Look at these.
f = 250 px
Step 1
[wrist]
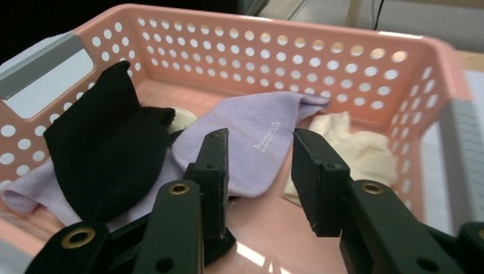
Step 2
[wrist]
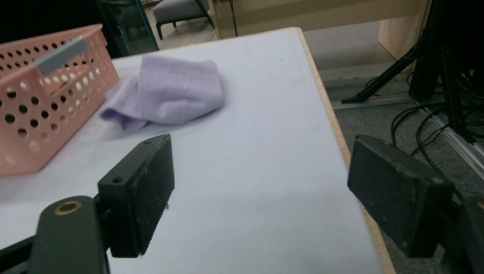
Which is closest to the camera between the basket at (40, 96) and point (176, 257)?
point (176, 257)

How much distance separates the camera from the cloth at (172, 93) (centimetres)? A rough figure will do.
25

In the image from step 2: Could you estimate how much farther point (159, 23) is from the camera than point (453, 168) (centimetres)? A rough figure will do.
224

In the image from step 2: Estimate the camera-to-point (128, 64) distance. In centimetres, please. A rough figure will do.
45

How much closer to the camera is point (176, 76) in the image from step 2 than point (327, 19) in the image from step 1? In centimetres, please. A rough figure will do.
149

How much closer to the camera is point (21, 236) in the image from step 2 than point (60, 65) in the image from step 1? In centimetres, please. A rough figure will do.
17

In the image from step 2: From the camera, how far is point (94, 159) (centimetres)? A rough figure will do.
23

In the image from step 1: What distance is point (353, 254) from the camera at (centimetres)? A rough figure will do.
7

